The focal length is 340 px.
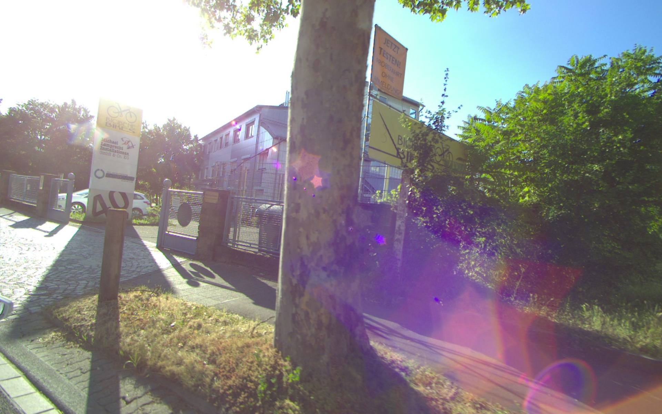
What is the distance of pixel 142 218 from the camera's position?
1647cm

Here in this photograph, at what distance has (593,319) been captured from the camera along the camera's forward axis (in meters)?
5.69

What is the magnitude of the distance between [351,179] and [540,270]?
8.97 metres

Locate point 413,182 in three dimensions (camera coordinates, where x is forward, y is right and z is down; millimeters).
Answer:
(5445, 1305, -518)

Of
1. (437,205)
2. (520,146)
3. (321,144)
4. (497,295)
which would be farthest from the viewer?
(497,295)

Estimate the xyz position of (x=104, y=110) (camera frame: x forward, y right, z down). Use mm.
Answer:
(14298, -9574, -4288)

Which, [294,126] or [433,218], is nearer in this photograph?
[294,126]

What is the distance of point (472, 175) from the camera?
7.57m

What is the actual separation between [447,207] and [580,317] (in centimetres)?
291

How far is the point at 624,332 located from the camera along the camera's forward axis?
16.6 feet

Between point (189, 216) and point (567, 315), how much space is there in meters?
8.34

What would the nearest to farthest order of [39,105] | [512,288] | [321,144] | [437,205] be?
1. [321,144]
2. [437,205]
3. [512,288]
4. [39,105]

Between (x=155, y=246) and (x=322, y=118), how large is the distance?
8.30 m

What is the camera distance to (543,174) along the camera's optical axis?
8071 mm

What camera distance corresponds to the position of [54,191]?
13.1m

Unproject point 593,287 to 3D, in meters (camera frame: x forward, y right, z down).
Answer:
(10.60, 8.12, 2.15)

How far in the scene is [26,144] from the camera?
40.9 meters

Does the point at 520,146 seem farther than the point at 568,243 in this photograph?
No

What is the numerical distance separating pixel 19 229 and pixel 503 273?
12.8 m

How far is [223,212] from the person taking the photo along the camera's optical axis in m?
7.75

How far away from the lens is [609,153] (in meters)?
7.86

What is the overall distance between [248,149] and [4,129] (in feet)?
97.8

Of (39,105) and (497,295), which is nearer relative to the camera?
(497,295)
